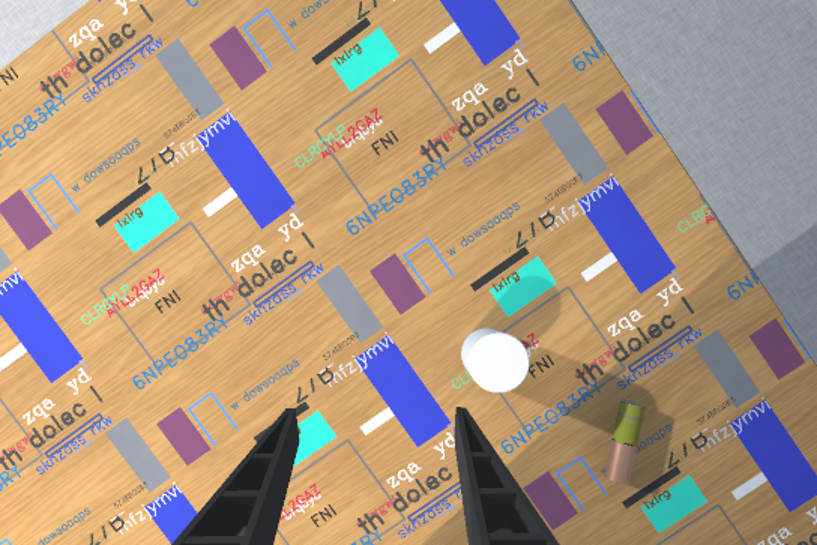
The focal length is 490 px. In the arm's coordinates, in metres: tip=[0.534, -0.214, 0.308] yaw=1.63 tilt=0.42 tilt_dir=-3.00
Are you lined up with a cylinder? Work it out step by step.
Cylinder: at (494, 359)
Spot straight below the gripper: (405, 339)
Offset right in the picture ≈ 0.071 m
Offset up in the picture ≈ -0.010 m
Picture right, in the arm's axes = (cos(yaw), sin(yaw)) = (cos(1.63), sin(1.63)) = (-0.059, 0.998)
Picture up, in the arm's axes = (-sin(yaw), cos(yaw)) = (-0.998, -0.059)
Move = offset right × picture right + offset up × picture up = 0.071 × (-0.059, 0.998) + (-0.010) × (-0.998, -0.059) = (0.006, 0.071) m
Goal = tip + move = (0.534, -0.214) + (0.006, 0.071) = (0.540, -0.143) m
Distance to move = √(0.006² + 0.071²) = 0.071 m
Lined up (within 0.02 m)? 0.071 ≥ 0.02, so no
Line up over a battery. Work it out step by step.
Battery: at (624, 442)
Spot straight below the gripper: (405, 339)
Offset right in the picture ≈ 0.191 m
Offset up in the picture ≈ -0.088 m
Picture right, in the arm's axes = (cos(yaw), sin(yaw)) = (cos(1.63), sin(1.63)) = (-0.059, 0.998)
Picture up, in the arm's axes = (-sin(yaw), cos(yaw)) = (-0.998, -0.059)
Move = offset right × picture right + offset up × picture up = 0.191 × (-0.059, 0.998) + (-0.088) × (-0.998, -0.059) = (0.077, 0.196) m
Goal = tip + move = (0.534, -0.214) + (0.077, 0.196) = (0.611, -0.018) m
Distance to move = √(0.077² + 0.196²) = 0.211 m
Already lined up (within 0.02 m)? 0.211 ≥ 0.02, so no
